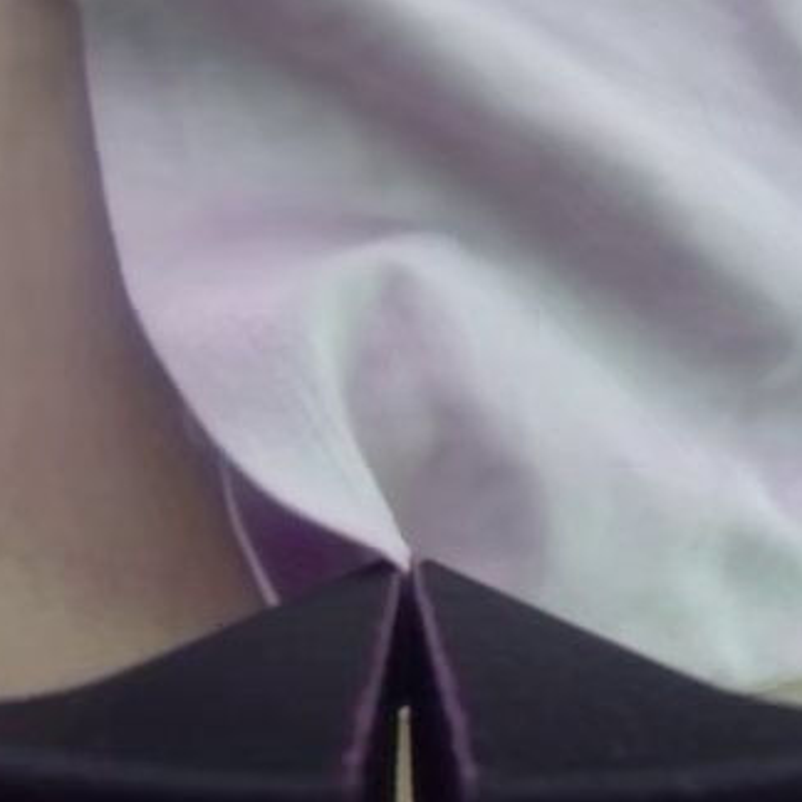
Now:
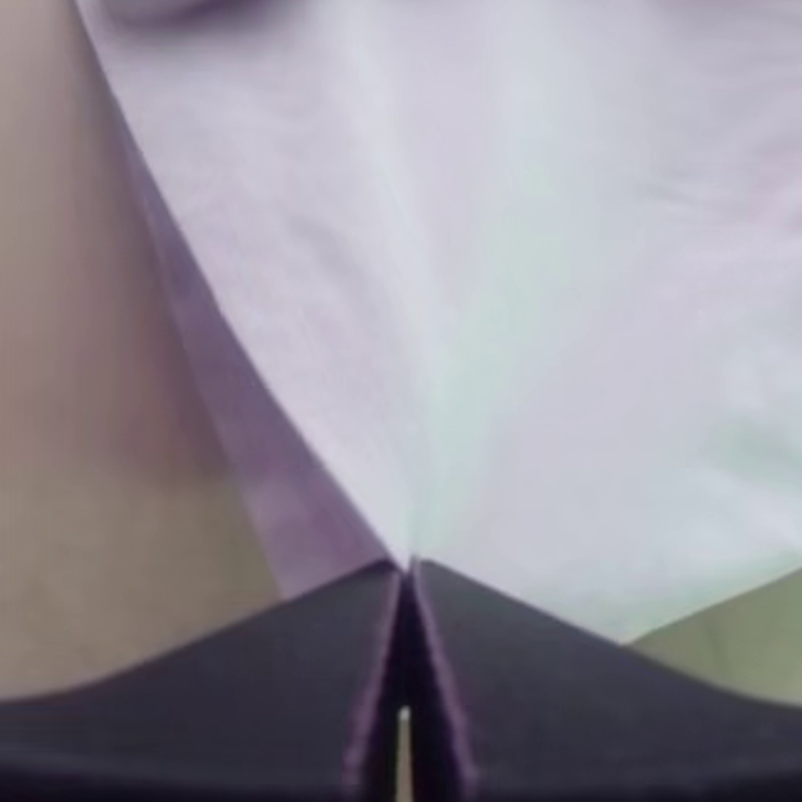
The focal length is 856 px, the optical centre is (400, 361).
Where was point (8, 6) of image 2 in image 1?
out of view
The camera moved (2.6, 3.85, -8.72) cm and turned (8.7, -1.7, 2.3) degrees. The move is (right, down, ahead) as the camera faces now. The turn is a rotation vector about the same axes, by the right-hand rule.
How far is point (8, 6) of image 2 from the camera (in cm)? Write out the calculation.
Same point in image 1: out of view, so can't triangulate
Depth ≈ 24.3 cm
